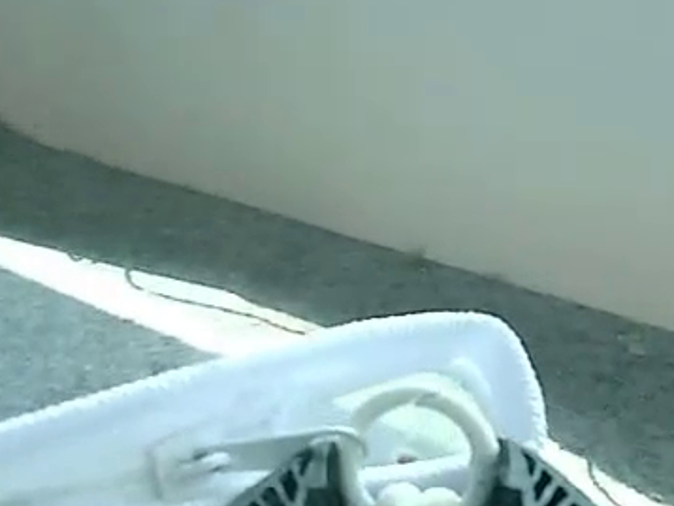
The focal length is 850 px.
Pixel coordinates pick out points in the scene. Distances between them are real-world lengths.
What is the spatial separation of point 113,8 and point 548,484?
594 millimetres

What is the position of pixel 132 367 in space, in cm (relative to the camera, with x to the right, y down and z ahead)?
(-10.8, 6.2, 47.0)

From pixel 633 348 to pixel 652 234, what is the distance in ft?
0.227

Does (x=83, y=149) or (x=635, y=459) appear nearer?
(x=635, y=459)

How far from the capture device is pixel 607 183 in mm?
489

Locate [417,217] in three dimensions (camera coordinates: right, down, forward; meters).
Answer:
(0.054, -0.024, 0.574)

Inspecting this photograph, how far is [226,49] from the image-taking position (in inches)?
23.72

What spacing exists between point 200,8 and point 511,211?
0.251 m

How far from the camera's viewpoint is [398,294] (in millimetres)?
536

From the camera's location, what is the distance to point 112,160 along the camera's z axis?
710 millimetres

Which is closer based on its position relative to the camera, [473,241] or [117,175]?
[473,241]

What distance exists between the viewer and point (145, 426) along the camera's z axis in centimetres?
13.7

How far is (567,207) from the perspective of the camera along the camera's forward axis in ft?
1.671

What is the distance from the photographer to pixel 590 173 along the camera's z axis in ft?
1.616

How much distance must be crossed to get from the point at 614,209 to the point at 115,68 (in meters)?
0.385

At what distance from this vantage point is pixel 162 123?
0.665 metres

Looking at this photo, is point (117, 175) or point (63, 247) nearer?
point (63, 247)
